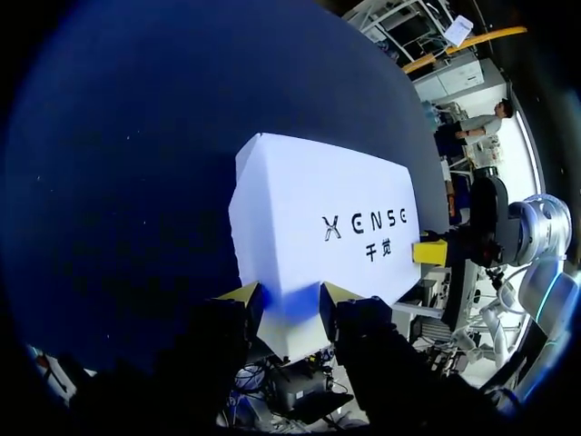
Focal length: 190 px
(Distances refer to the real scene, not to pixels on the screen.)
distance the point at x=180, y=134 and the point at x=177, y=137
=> Estimated: 0.3 centimetres.
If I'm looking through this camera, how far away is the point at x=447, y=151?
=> About 288.4 centimetres from the camera.
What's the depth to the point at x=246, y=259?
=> The point at x=246, y=259 sits about 11.2 centimetres away.
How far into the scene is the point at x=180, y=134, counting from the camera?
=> Close to 11.4 centimetres.
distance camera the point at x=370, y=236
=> Roughly 13.2 centimetres.
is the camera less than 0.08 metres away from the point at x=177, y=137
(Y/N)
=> N
